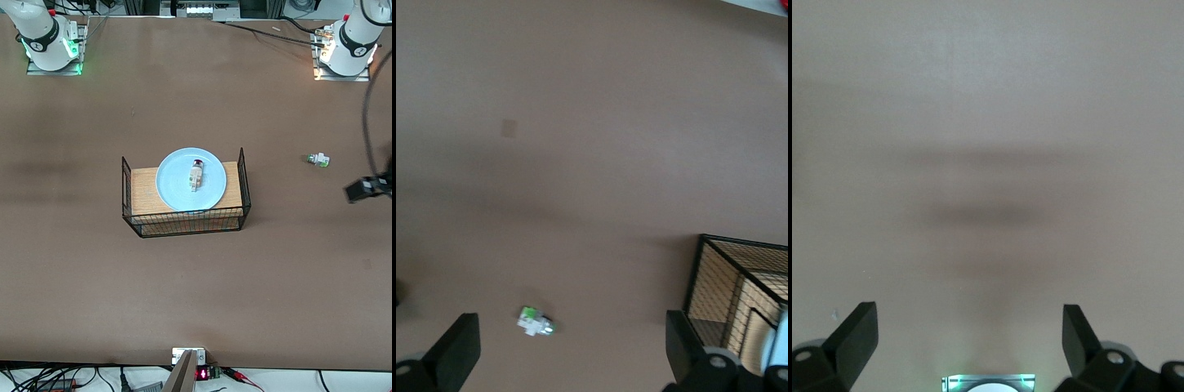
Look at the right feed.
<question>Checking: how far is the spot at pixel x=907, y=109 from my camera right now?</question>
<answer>Approximately 49.4 centimetres.</answer>
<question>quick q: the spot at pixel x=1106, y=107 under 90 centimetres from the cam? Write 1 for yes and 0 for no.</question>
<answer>1</answer>
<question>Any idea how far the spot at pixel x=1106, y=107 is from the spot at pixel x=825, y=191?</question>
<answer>About 48.0 centimetres, straight-line.</answer>
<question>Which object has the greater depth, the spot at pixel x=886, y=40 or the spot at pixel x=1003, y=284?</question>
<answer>The spot at pixel x=1003, y=284 is the farther one.</answer>
